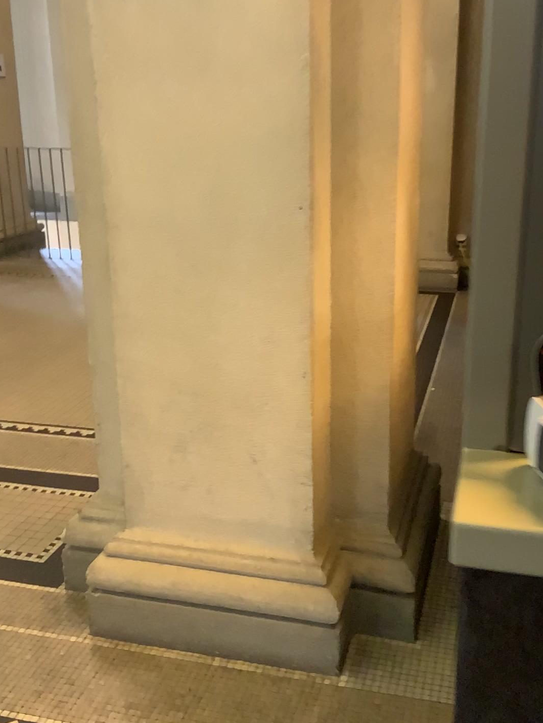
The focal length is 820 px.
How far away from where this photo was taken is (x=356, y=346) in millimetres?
2169

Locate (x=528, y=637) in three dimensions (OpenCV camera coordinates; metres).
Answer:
(0.37, 0.40, 1.18)

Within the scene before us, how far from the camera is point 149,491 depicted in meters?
2.30

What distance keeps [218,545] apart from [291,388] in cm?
51

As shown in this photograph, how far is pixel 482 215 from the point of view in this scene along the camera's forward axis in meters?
1.01

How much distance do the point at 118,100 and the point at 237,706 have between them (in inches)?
59.5

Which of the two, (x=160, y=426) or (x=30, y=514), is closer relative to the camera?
(x=160, y=426)

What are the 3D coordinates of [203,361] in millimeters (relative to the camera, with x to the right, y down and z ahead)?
(-175, -1, 2111)

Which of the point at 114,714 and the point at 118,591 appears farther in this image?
the point at 118,591

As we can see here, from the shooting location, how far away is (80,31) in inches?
81.5

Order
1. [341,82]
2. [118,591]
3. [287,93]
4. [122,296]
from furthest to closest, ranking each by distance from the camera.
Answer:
[118,591] → [122,296] → [341,82] → [287,93]

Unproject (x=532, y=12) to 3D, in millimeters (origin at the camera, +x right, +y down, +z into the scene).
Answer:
(307, -410, 933)

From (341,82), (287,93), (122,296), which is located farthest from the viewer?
(122,296)

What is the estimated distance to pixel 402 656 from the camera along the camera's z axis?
7.40ft

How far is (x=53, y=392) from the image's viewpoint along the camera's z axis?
4227 millimetres

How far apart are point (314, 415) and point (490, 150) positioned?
1.23 metres

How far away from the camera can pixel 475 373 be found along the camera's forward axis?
111 cm

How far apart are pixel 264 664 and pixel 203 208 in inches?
47.6

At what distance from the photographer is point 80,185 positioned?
7.38 feet

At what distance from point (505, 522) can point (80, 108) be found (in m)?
1.71

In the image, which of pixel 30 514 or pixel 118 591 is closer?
pixel 118 591

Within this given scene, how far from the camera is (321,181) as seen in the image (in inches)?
79.0

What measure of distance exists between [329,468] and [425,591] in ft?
1.62
